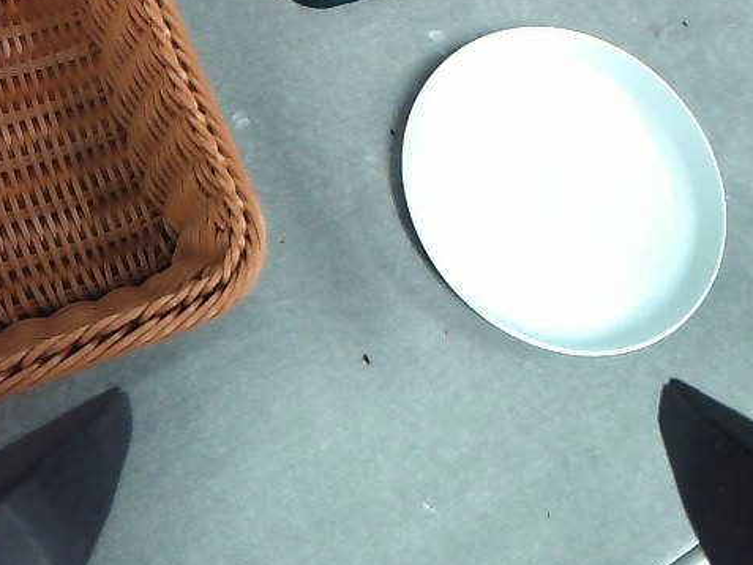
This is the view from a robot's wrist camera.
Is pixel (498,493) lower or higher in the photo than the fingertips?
lower

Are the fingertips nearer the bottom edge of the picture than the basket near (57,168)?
yes

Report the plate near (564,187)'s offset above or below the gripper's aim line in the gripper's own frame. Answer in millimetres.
45 mm down

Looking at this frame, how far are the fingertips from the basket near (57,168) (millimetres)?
roughly 267 mm

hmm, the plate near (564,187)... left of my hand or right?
right

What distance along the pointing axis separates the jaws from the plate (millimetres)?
roughly 275 mm

